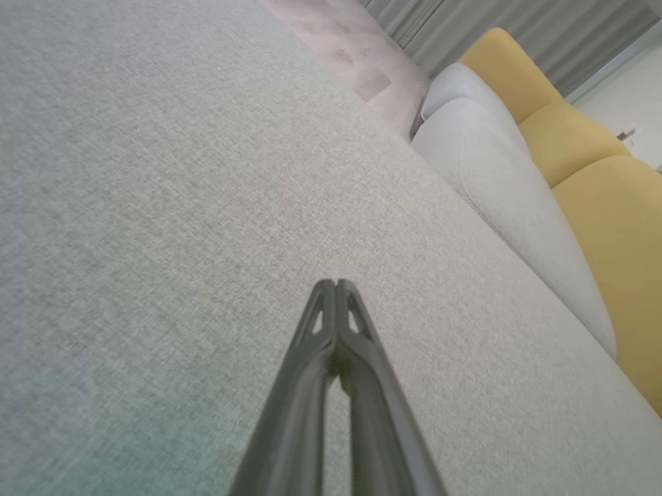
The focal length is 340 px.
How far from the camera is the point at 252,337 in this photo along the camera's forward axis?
0.135m

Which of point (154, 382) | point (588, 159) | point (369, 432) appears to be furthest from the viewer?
point (588, 159)

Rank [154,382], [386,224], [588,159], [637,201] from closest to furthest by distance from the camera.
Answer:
[154,382], [386,224], [637,201], [588,159]

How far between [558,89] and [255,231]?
379.3 cm

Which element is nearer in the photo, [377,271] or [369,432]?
[369,432]

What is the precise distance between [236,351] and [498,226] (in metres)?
0.593

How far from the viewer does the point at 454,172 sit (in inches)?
26.26

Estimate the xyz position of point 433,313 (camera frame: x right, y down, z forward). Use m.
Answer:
(0.064, 0.041, 0.210)

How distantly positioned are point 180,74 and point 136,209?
106mm

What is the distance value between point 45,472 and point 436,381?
166 mm

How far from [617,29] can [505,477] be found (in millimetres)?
3857

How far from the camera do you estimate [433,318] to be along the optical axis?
207 mm

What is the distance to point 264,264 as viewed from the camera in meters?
0.156

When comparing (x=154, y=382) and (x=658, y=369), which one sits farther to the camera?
(x=658, y=369)

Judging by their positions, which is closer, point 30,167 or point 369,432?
point 369,432

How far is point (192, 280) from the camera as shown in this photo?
0.133m

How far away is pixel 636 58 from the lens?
2457mm

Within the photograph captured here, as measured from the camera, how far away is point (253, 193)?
0.175 m

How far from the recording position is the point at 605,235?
106.3 centimetres

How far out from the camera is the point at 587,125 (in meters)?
1.662

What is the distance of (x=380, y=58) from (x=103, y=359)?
8.749 feet

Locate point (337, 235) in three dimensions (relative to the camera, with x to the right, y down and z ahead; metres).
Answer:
(0.004, -0.007, 0.197)

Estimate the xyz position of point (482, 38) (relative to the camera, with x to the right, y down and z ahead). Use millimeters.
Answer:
(1098, -1525, 2463)
